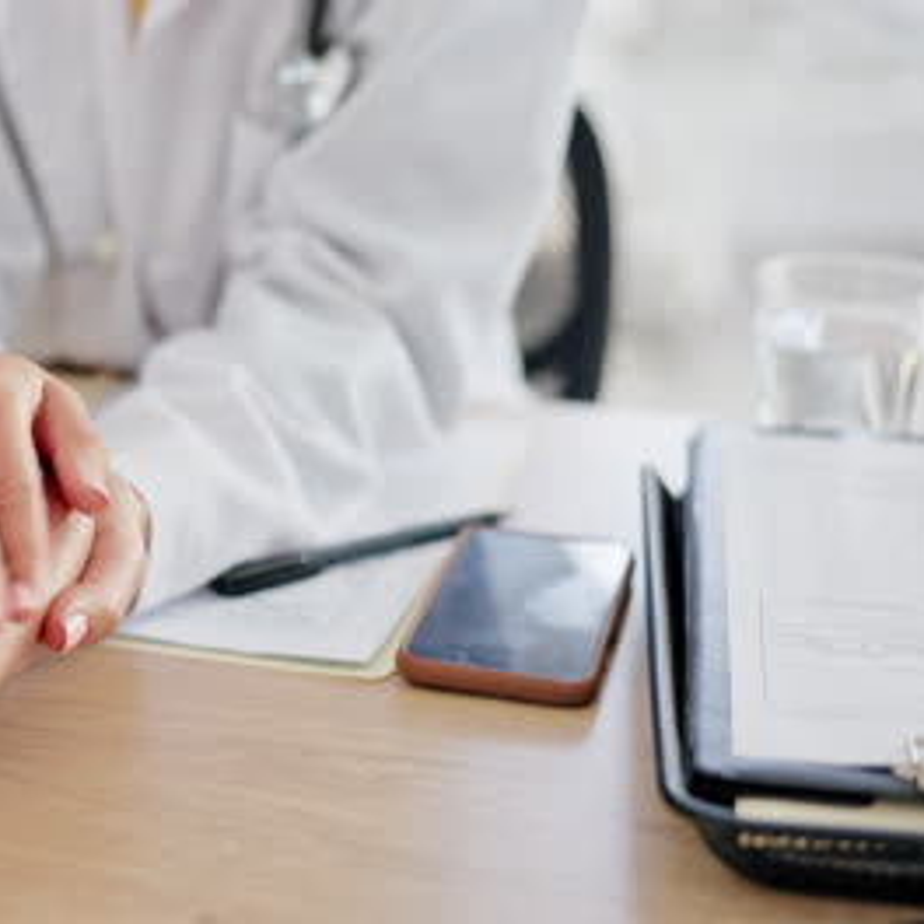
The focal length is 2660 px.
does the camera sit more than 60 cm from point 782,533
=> yes
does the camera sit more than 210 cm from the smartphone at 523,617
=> no
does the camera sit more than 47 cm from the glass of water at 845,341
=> yes
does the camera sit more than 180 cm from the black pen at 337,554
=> no
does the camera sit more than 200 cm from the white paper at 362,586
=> no
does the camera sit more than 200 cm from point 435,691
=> no
